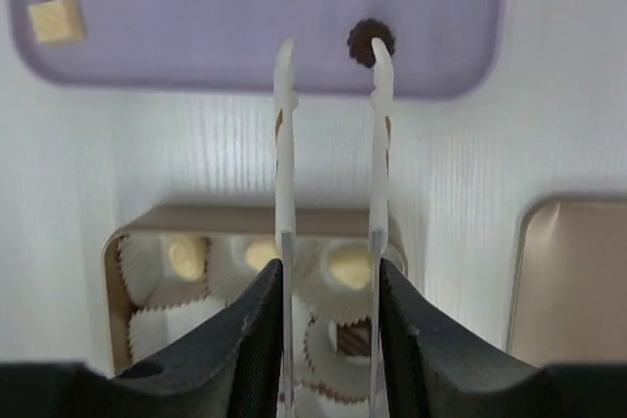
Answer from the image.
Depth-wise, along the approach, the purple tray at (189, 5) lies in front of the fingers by 223 mm.
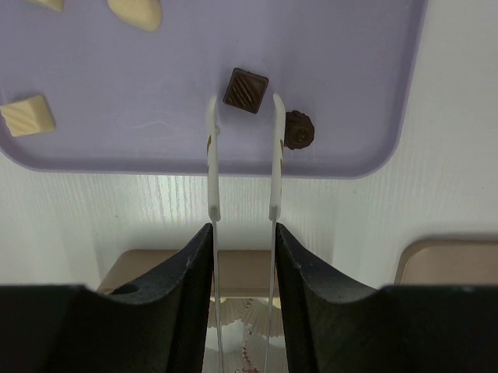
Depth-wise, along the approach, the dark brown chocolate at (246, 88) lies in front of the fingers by 110 mm.
